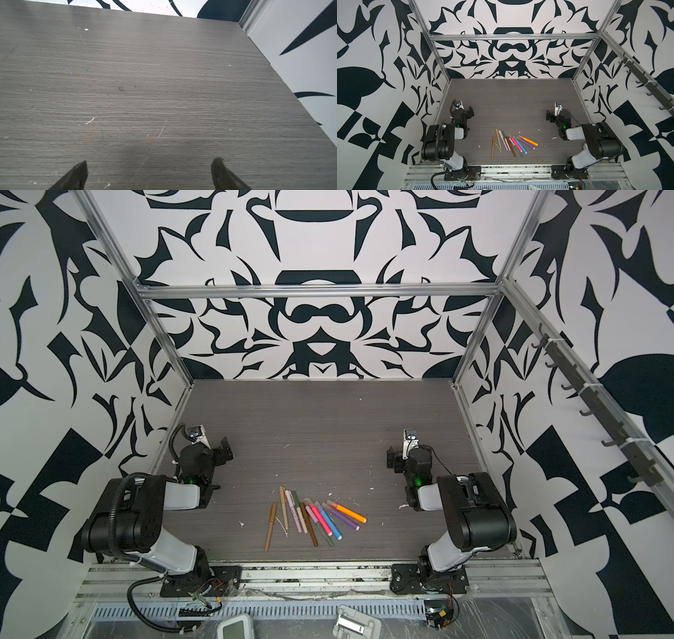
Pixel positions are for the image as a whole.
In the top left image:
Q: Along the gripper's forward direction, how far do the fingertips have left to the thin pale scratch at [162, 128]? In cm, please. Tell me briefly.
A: The approach-axis offset between the TCP and the thin pale scratch at [162, 128] is 7 centimeters.
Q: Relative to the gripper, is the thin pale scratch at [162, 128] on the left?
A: No.
